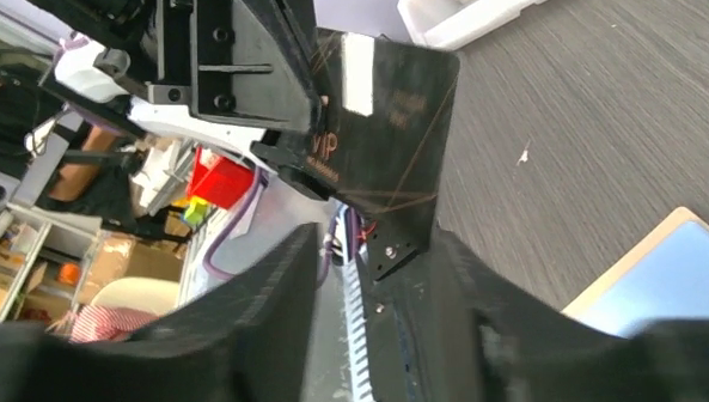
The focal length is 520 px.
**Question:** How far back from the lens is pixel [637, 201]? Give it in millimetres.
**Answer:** Somewhere near 321 millimetres.

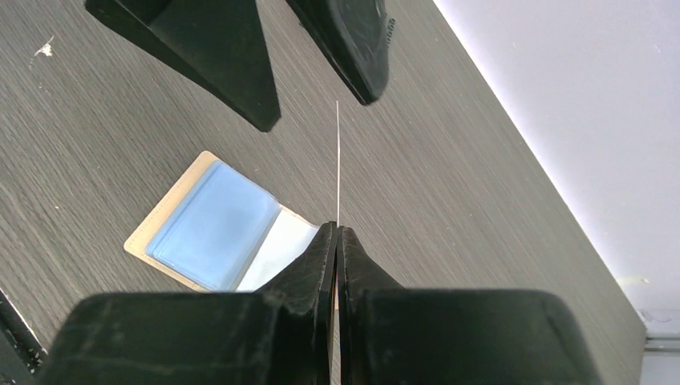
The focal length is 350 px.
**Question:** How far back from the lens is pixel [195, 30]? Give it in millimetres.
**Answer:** Somewhere near 131 millimetres.

